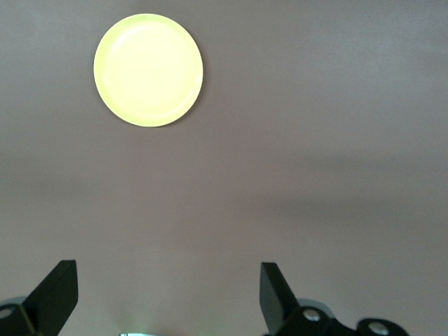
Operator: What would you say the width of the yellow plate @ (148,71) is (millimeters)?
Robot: 188 millimeters
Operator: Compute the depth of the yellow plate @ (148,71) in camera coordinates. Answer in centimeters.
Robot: 53.9 centimeters
